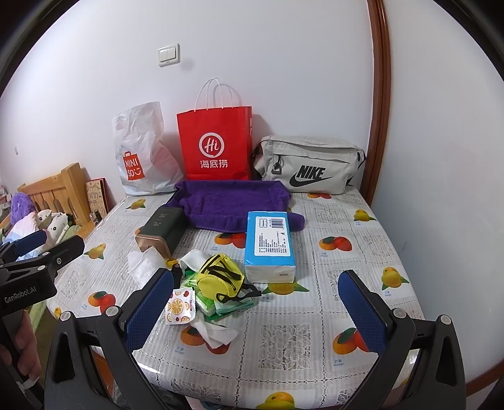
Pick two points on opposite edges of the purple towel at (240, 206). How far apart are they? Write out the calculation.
Real size ≈ 34.1 cm
Opposite edges: (167, 206), (287, 206)
Apparent size = 287 - 167 = 120 px
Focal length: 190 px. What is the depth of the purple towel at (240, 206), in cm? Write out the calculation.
Distance from the camera = focal length × real size / apparent size = 190 × 34.1 / 120 = 54.0 cm
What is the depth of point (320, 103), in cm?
60.5
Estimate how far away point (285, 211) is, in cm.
51.6
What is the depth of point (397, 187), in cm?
55.5
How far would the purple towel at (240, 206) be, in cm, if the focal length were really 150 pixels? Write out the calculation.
Distance from the camera = focal length × real size / apparent size = 150 × 34.1 / 120 = 42.6 cm
